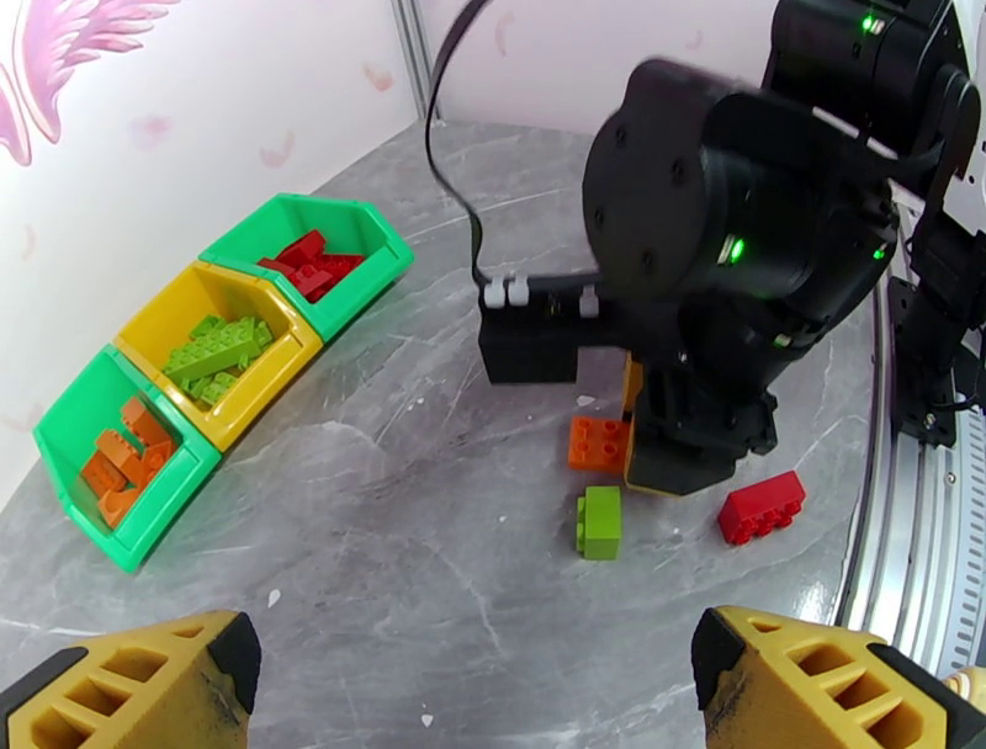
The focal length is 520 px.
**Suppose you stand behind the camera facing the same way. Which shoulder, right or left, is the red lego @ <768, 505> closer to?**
right

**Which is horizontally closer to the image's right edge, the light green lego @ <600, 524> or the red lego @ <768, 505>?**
the red lego

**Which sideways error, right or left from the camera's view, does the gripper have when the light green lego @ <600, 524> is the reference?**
left

